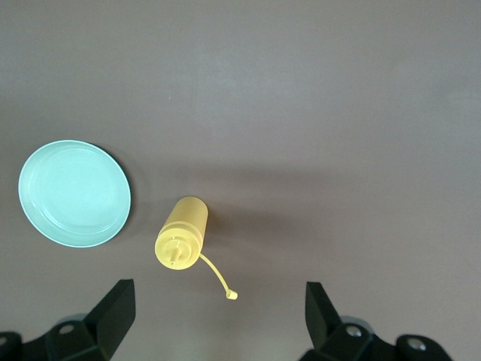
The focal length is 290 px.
Along the gripper's forward direction, how far do the fingertips have left to the yellow bottle seen at (x=183, y=232)?
Options: 141 mm | 217 mm | 336 mm

217 mm

how far left-right is the yellow bottle seen at (x=183, y=232) relative to the hand
Options: right by 65 mm | left by 65 mm

left by 65 mm

